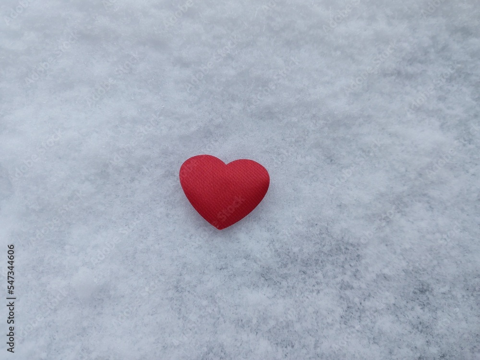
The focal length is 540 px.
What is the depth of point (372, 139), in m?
0.21
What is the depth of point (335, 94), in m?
0.21
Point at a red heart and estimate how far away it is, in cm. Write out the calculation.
Position in the image: (223, 187)
Opposite edges: (180, 182), (265, 193)
Size in the image = √((265 − 180)² + (193 − 182)²) = 86 px
Physical size ≈ 3.3 cm
Distance = focal length × physical size ÷ size in the image = 540 × 3.3 ÷ 86 = 20.7 cm
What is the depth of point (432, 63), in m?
0.21
